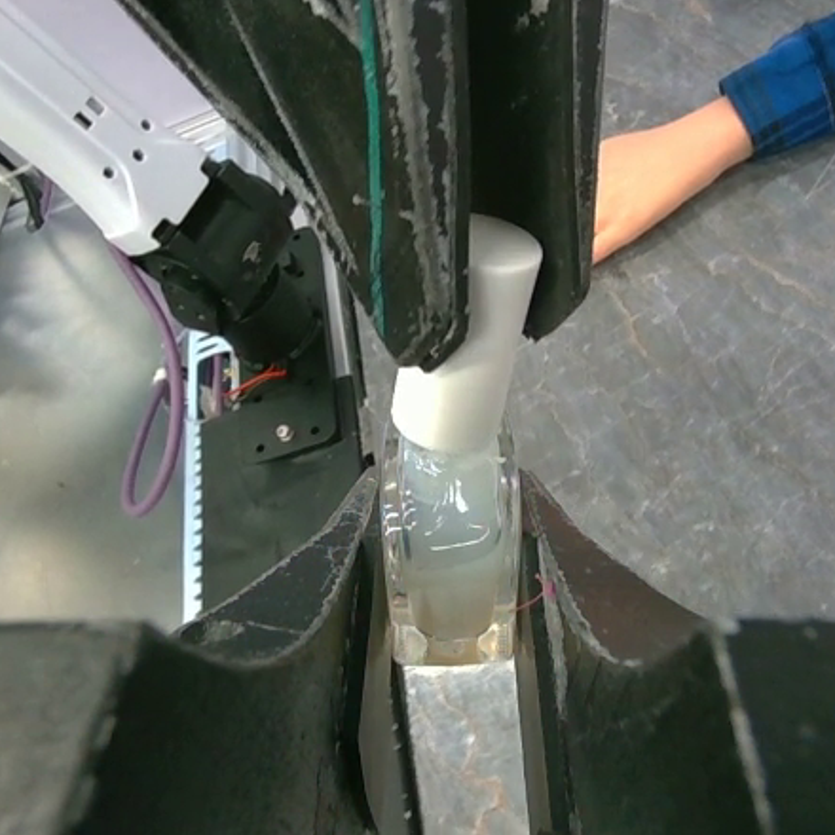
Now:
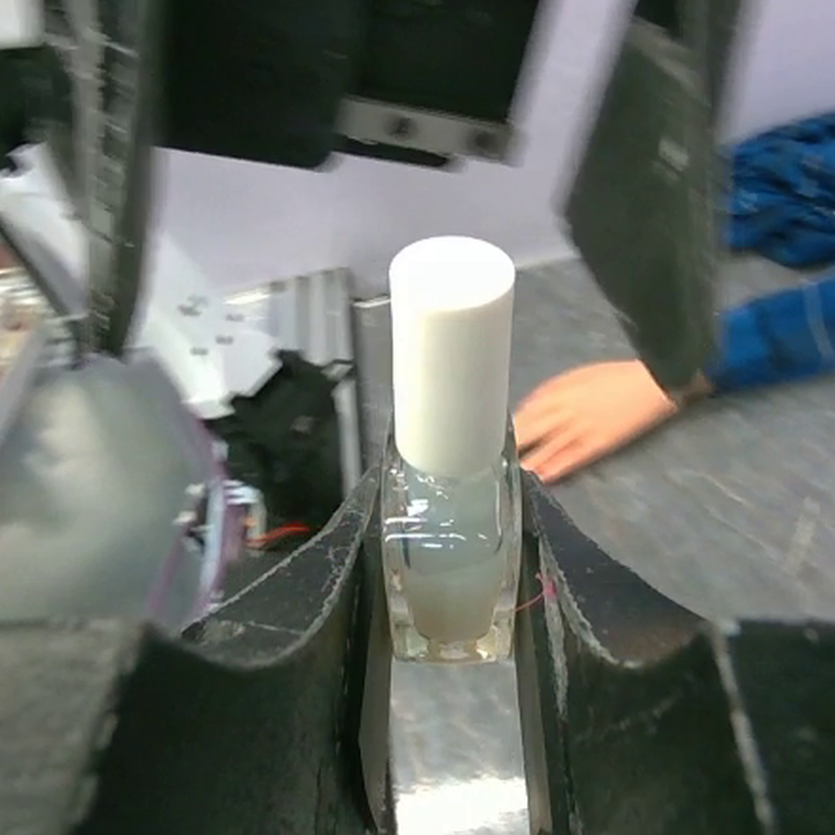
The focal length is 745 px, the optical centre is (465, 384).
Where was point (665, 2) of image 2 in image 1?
moved
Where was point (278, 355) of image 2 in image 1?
[208, 168]
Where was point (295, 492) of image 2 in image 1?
[266, 331]
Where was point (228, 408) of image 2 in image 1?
[156, 240]
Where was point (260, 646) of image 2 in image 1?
on the gripper
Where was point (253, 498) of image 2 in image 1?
[226, 346]
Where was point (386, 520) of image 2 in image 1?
moved
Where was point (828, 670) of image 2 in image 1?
on the gripper
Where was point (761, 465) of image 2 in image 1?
[820, 239]
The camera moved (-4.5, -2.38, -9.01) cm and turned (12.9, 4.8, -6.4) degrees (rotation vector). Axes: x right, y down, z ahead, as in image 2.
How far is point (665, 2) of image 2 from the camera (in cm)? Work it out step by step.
In image 1: it moved, so can't triangulate
Depth ≈ 13.8 cm
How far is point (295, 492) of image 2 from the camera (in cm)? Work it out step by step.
In image 1: (266, 331)
Lens distortion: small
Without the rotation = (266, 331) rotated by (-12.9, -4.8, 6.4) degrees = (194, 474)
Disparity in x = 194 - 295 = -101 px
Pixels from centre = 194 - 465 = -271 px
Depth = (focal length × move right - pixels from centre × move ahead) / disparity = (745 × (-4.5) - (-271) × (-9.01)) / (-101) = (-3352.5 - 2441.71) / (-101) = -5794.21 / (-101) = 57.4 cm
